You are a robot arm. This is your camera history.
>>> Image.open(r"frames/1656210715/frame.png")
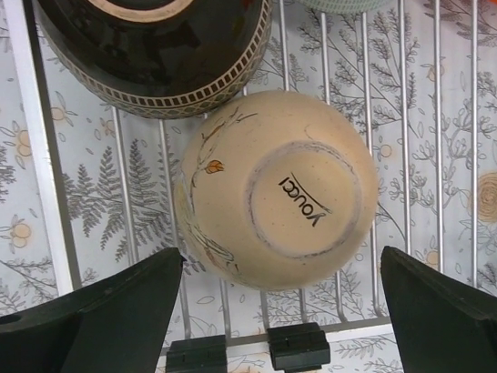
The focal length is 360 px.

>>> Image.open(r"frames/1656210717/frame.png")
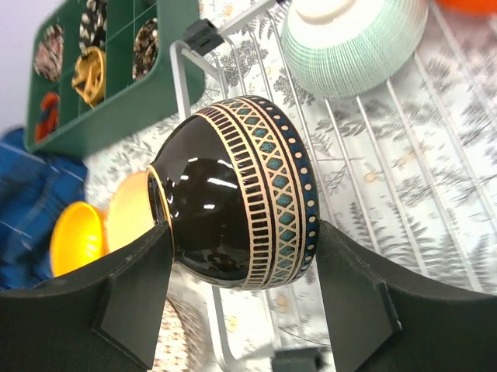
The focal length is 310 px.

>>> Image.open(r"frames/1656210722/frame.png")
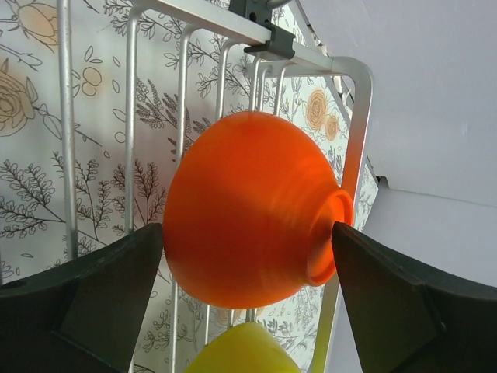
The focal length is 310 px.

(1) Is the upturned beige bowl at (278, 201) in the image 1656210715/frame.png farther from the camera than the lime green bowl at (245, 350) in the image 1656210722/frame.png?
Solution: no
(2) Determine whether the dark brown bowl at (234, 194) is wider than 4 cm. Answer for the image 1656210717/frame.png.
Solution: yes
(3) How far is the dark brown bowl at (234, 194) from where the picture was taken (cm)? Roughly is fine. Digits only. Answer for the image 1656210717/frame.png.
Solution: 13
